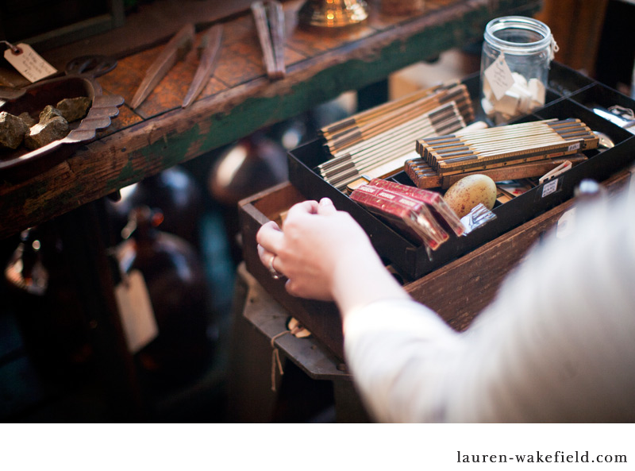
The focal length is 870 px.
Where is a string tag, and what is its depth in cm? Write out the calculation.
Pixel: (499, 76)
Edges: (500, 98), (501, 52)
Size in the image = √((501 - 500)² + (98 - 52)²) = 46 px
Actual size ≈ 6.9 cm
Depth = focal length · actual size / size in the image = 870 · 6.9 / 46 = 130.5 cm
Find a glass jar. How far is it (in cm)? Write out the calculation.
Pixel: (514, 67)
Edges: (503, 121), (525, 17)
Size in the image = √((525 - 503)² + (121 - 17)²) = 106 px
Actual size ≈ 16.1 cm
Depth = focal length · actual size / size in the image = 870 · 16.1 / 106 = 132.1 cm
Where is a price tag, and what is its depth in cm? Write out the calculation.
Pixel: (136, 311)
Edges: (130, 272), (141, 348)
Size in the image = √((141 - 130)² + (348 - 272)²) = 77 px
Actual size ≈ 13.7 cm
Depth = focal length · actual size / size in the image = 870 · 13.7 / 77 = 154.8 cm
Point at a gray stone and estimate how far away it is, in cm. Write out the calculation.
Pixel: (46, 132)
Edges: (25, 144), (67, 121)
Size in the image = √((67 - 25)² + (144 - 121)²) = 48 px
Actual size ≈ 6.5 cm
Depth = focal length · actual size / size in the image = 870 · 6.5 / 48 = 117.8 cm
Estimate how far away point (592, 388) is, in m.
0.85
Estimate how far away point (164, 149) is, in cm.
129.7
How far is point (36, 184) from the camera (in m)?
1.18
